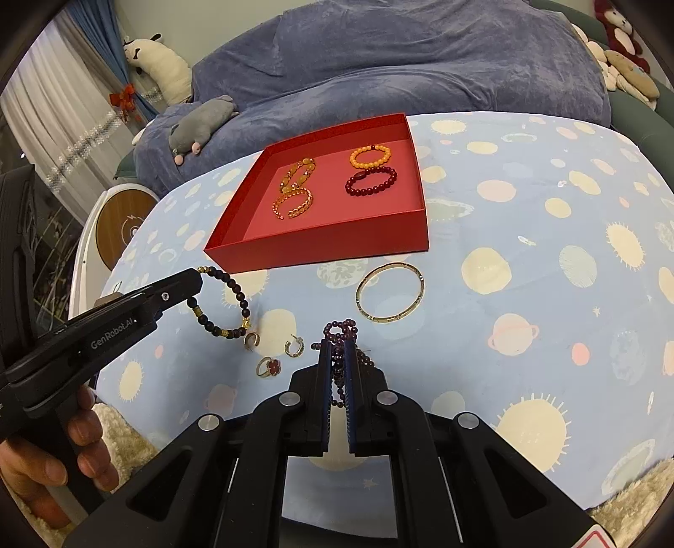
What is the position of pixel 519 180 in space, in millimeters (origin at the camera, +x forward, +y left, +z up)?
(245, -220, 126)

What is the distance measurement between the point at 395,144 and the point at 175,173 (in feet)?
3.800

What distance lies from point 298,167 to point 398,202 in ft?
0.692

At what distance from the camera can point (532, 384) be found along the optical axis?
0.139m

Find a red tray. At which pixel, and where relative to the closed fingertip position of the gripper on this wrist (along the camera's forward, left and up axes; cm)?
[319,249], offset (11.9, 1.9, 7.0)

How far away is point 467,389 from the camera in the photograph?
15.7cm

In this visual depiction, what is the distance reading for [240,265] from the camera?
0.289 metres

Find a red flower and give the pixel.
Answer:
[266,366]

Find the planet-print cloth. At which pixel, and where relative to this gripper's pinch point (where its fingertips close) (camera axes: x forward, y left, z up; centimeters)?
(547,235), offset (6.6, -20.7, 8.4)

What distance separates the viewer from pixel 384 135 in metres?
0.358

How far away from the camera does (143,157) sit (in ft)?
3.132

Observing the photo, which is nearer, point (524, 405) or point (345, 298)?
point (524, 405)

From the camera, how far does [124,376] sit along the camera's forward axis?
278mm

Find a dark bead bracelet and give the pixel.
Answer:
(238, 294)

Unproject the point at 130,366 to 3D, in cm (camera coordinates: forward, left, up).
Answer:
(28.3, 30.9, -12.3)

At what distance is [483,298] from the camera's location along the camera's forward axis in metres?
0.190

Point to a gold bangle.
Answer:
(389,292)

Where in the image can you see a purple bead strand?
(341, 332)

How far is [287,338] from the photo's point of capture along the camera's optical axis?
23.1 centimetres

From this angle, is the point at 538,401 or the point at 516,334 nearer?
the point at 538,401

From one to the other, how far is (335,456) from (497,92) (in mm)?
1022

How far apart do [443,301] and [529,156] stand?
27.4cm

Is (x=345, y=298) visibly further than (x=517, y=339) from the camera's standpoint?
Yes
